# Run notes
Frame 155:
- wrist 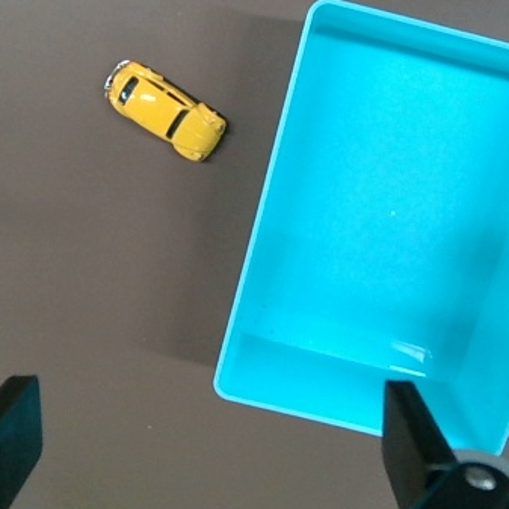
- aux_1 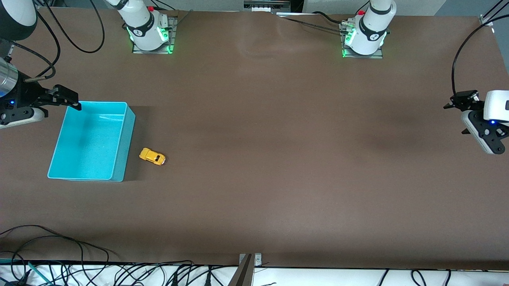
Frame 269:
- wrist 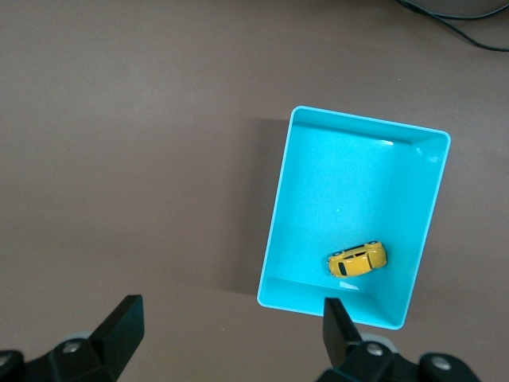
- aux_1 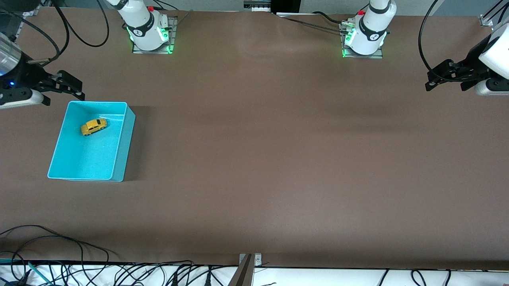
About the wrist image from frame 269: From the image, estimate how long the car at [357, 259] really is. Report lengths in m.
0.105 m
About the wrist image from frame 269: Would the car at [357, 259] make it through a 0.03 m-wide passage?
no
